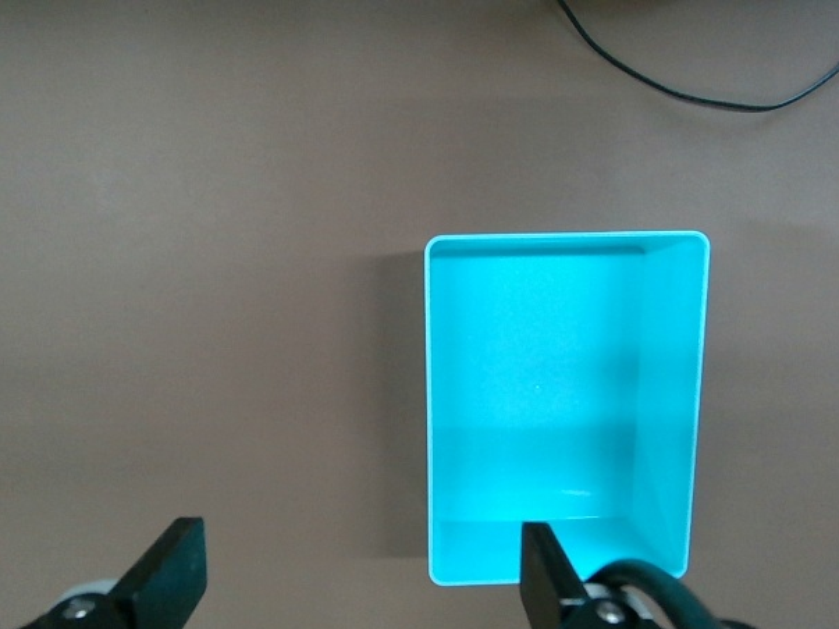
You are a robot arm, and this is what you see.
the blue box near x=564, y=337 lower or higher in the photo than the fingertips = Higher.
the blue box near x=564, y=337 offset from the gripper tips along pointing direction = 40.1 cm.
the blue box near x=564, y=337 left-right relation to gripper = Right.
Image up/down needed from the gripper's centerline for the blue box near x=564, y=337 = Up.
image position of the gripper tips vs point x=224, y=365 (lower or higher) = Lower.
